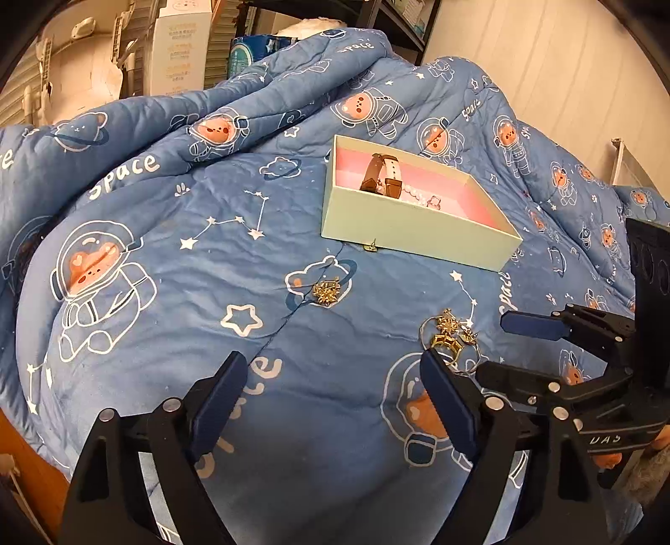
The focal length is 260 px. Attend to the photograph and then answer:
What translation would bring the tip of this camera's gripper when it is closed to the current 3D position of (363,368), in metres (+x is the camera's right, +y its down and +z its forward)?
(0.017, 0.013, 0.007)

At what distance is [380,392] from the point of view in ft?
0.422

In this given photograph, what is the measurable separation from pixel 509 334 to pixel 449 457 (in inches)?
5.14

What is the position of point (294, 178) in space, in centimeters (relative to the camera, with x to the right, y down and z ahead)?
(-4.5, -11.6, 26.9)

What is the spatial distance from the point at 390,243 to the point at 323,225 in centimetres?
6.0

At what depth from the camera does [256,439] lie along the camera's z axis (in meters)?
0.096

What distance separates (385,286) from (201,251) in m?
0.135

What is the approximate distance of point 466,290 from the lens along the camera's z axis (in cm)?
20.9

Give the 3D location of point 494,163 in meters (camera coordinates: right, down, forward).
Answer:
(0.327, -0.241, 0.408)

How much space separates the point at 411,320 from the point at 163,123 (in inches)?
11.74

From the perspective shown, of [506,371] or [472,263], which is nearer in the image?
[506,371]

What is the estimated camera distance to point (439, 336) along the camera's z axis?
0.543 ft

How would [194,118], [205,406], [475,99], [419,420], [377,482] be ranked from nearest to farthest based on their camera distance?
[205,406]
[377,482]
[419,420]
[194,118]
[475,99]

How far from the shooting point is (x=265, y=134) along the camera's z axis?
0.922 ft

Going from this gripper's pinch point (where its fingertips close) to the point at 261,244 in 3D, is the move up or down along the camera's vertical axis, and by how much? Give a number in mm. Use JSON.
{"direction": "up", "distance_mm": 63}

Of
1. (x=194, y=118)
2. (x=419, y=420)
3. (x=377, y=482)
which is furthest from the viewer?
(x=194, y=118)

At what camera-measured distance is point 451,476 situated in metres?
0.096

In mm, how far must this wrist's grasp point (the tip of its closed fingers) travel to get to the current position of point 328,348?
12

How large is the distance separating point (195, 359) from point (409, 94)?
1.349 ft

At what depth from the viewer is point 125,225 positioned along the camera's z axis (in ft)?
0.465

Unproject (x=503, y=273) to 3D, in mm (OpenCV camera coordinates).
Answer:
(190, -9, 244)

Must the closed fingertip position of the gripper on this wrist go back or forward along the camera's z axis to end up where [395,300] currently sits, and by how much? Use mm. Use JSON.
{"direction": "forward", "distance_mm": 51}

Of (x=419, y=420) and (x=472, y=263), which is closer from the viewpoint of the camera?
(x=419, y=420)

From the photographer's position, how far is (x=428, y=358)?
0.106 meters

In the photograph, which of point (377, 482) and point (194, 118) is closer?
point (377, 482)

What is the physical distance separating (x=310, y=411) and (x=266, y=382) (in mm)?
26

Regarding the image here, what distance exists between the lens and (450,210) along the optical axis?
0.312 meters
